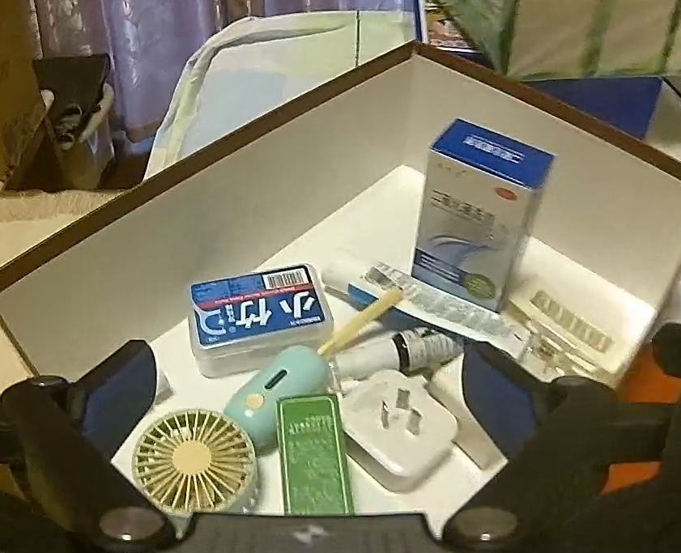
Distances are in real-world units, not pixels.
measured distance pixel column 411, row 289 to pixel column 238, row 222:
12 centimeters.
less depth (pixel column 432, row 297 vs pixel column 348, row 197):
Pixel column 432, row 297.
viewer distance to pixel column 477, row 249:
35 centimeters.
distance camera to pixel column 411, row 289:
39 centimeters.
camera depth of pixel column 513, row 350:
34 centimeters.
